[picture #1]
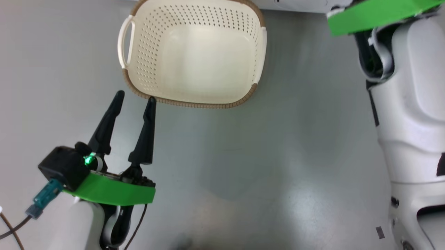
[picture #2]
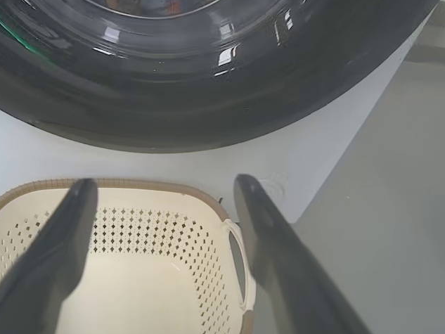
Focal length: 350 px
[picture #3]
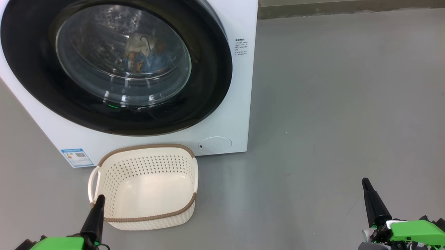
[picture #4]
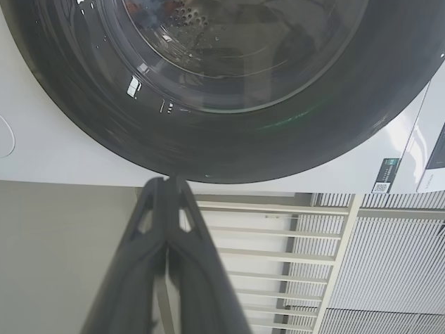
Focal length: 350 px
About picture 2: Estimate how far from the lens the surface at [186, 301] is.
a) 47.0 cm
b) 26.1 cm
a) 47.0 cm
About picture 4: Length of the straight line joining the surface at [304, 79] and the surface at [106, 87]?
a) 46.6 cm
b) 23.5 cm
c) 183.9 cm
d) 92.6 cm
b) 23.5 cm
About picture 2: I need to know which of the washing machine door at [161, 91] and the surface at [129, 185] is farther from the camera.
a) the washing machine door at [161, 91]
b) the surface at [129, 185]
b) the surface at [129, 185]
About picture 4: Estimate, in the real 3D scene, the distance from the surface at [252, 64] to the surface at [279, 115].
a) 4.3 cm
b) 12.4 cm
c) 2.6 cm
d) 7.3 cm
d) 7.3 cm
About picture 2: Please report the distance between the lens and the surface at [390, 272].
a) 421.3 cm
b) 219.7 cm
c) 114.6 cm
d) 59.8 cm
d) 59.8 cm
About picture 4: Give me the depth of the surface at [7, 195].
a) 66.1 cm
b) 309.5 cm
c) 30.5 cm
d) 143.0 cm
a) 66.1 cm
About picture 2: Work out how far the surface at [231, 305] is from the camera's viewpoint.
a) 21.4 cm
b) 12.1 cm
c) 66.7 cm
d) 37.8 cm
d) 37.8 cm
